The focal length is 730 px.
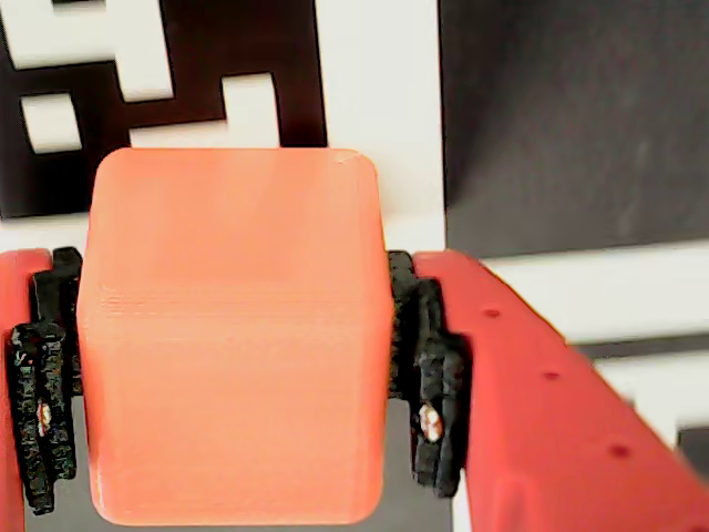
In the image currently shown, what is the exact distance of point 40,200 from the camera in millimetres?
64

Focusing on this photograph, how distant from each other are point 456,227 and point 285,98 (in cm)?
1.9

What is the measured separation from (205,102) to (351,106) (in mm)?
13

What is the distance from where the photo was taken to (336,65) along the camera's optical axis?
6.1 cm

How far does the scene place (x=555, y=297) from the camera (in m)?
0.071

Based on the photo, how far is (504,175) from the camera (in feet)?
0.213

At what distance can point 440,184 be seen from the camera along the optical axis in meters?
0.066

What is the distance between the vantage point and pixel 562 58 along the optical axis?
60mm

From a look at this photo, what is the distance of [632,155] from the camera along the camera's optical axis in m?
0.064

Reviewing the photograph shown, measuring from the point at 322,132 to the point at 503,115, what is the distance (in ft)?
0.052

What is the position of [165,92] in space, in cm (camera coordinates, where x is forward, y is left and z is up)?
(6.1, 1.8, 1.4)

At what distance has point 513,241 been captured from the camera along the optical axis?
0.068 meters

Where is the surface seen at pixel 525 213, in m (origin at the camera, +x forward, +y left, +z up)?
(0.067, -0.013, 0.004)

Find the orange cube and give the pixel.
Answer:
(232,333)

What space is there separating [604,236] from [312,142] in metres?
0.028
